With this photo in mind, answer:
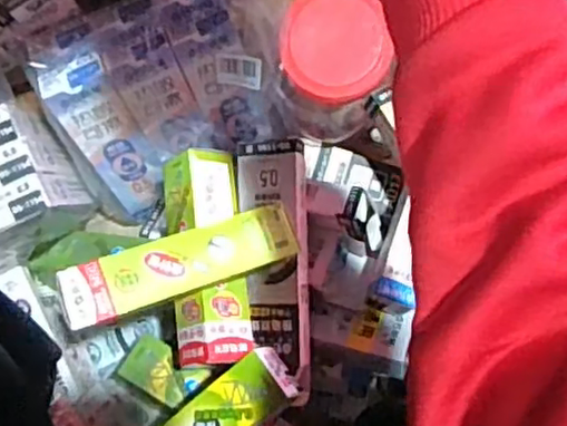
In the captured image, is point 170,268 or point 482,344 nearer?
point 482,344

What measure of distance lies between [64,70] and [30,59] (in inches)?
1.13

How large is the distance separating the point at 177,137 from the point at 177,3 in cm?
12.1

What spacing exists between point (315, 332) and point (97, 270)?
0.201m

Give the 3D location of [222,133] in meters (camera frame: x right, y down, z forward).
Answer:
(-0.055, -0.071, 0.664)

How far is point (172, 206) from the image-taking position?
635mm

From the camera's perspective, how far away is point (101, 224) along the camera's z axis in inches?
29.37

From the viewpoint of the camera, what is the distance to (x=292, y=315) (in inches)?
23.49

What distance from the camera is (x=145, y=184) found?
70.4 centimetres

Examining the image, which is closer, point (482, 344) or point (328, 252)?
point (482, 344)

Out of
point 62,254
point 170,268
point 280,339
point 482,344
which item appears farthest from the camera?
point 62,254

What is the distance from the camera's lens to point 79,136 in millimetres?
628

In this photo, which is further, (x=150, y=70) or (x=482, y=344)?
(x=150, y=70)

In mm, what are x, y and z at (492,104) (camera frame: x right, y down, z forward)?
(79, -41, 280)

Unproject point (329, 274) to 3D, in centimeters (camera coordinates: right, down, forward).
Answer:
(3.9, 5.4, 62.7)

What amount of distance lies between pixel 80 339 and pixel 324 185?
0.294 meters

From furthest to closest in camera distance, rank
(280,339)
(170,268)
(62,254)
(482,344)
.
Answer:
(62,254) → (280,339) → (170,268) → (482,344)

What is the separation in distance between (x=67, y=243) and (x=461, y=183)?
19.30 inches

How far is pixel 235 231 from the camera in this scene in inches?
21.74

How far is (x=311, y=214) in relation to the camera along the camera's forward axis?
0.626 m

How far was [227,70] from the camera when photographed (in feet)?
2.053

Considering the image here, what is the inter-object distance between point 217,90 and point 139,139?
0.272 feet

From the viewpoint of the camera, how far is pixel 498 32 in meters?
0.276
